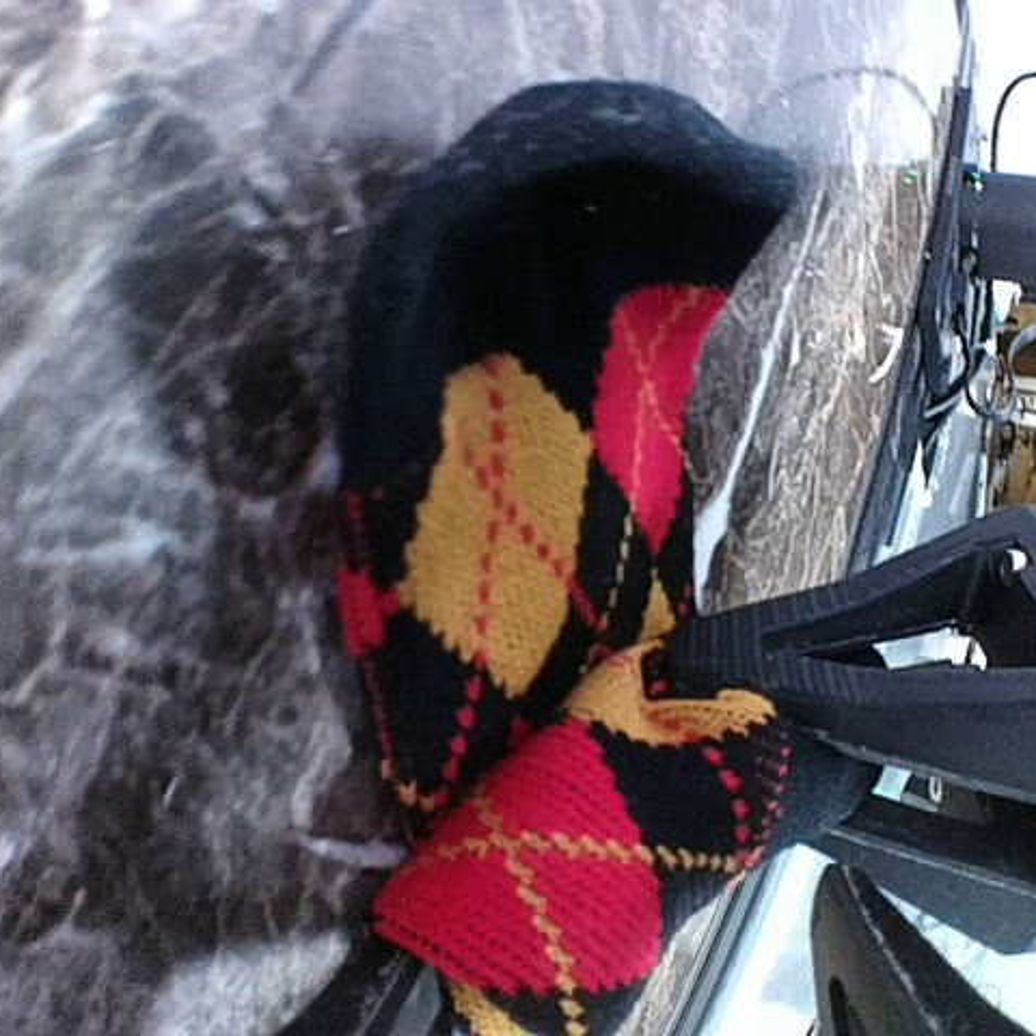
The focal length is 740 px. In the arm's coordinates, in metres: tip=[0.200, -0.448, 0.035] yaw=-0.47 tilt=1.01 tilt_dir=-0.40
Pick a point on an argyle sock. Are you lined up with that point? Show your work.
Argyle sock: at (542, 285)
Where the gripper would land if lowered vertically: (499, 844)
Offset right in the picture ≈ 0.017 m
Offset up in the picture ≈ 0.079 m
Picture right, in the arm's axes = (cos(yaw), sin(yaw)) = (cos(-0.47), sin(-0.47)) = (0.892, -0.453)
Picture up, in the arm's axes = (-sin(yaw), cos(yaw)) = (0.453, 0.892)
Move = offset right × picture right + offset up × picture up = 0.017 × (0.892, -0.453) + 0.079 × (0.453, 0.892) = (0.051, 0.063) m
New position = tip + move = (0.200, -0.448) + (0.051, 0.063) = (0.251, -0.385) m
Distance to move = √(0.051² + 0.063²) = 0.081 m
Lined up (within 0.02 m)? 0.081 ≥ 0.02, so no
